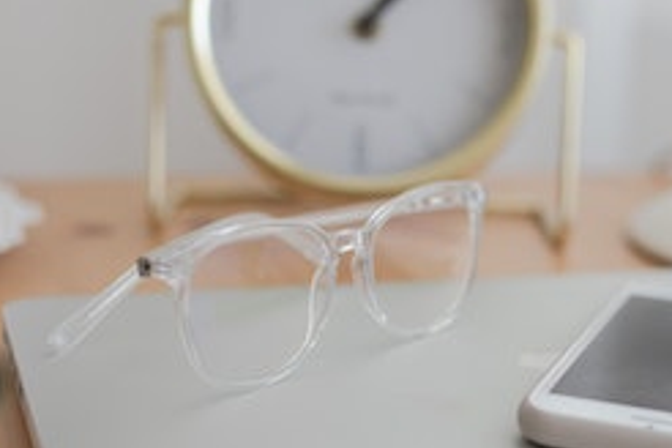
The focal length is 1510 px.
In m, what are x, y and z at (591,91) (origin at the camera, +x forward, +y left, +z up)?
(1.49, -0.25, 0.13)

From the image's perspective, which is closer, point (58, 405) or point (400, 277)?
point (58, 405)

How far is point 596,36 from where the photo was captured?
1464 mm

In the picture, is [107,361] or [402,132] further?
[402,132]

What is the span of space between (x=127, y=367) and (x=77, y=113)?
0.78 metres

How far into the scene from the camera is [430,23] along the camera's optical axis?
91 centimetres

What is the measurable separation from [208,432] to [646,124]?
41.1 inches

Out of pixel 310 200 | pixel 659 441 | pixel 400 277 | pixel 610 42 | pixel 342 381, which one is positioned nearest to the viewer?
pixel 659 441

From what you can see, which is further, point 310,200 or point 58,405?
point 310,200

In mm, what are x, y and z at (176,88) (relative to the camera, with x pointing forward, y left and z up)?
(1361, 141, 120)

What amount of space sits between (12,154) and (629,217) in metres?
0.62

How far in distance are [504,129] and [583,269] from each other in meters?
0.10

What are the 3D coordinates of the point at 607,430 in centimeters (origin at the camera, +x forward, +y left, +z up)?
(51, -9, -7)

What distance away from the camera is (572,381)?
1.82 ft

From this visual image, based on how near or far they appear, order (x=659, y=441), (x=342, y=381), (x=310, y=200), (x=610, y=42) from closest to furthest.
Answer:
(x=659, y=441), (x=342, y=381), (x=310, y=200), (x=610, y=42)

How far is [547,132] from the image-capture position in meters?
1.46

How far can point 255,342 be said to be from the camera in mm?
632

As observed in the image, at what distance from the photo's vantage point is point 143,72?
136 centimetres

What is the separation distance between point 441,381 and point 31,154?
84 cm

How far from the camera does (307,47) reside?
0.90 m

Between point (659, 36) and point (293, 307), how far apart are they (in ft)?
2.89

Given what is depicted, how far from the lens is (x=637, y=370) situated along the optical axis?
1.88 feet

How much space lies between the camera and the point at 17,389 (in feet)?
2.06
